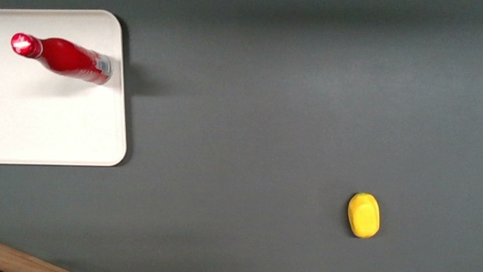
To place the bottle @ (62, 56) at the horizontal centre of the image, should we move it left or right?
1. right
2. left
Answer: 1
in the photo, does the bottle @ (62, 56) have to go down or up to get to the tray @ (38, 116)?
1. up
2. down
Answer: 2
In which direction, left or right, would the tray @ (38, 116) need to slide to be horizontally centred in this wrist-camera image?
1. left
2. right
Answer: 2
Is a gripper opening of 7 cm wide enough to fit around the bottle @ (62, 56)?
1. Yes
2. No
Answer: 1
